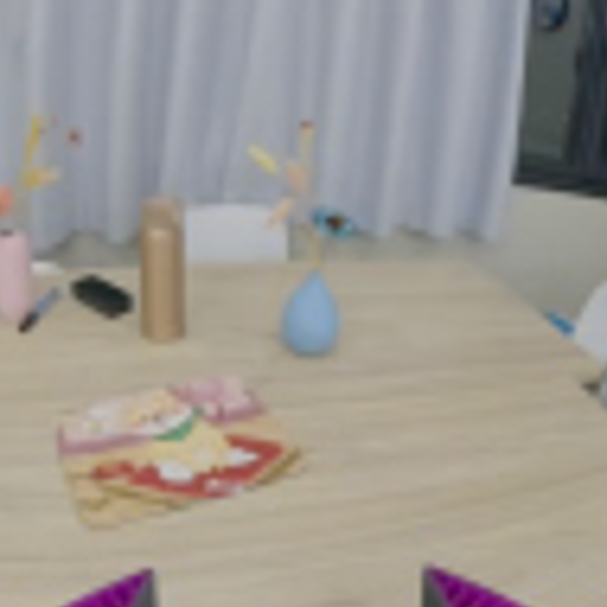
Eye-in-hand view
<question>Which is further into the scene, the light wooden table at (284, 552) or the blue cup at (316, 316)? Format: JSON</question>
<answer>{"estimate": "blue cup"}</answer>
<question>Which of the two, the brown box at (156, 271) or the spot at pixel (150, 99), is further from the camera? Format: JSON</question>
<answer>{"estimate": "spot at pixel (150, 99)"}</answer>
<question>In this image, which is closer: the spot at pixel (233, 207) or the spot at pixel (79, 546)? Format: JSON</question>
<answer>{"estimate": "spot at pixel (79, 546)"}</answer>
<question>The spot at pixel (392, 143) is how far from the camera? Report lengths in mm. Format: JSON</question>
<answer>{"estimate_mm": 1478}</answer>
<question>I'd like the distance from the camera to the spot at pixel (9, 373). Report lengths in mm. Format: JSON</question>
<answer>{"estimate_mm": 702}</answer>
